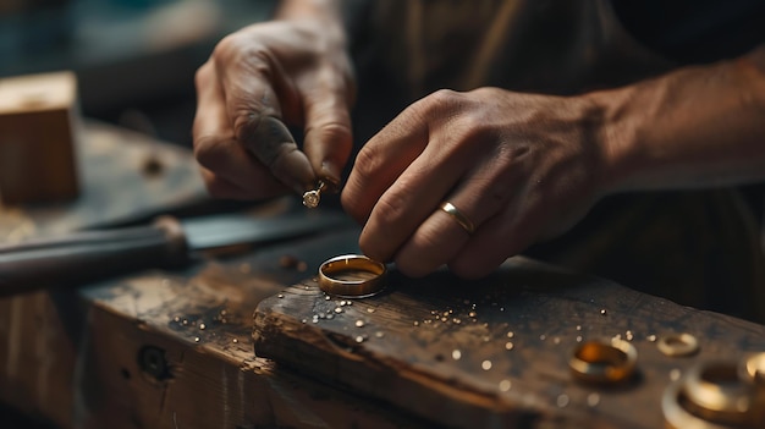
Quick one: depth of the small gold ring at [352, 276] in centimeters? Looks like 44 centimetres.
How long does the small gold ring at [352, 276] measure from end to end in centimeters? Approximately 2 centimetres.
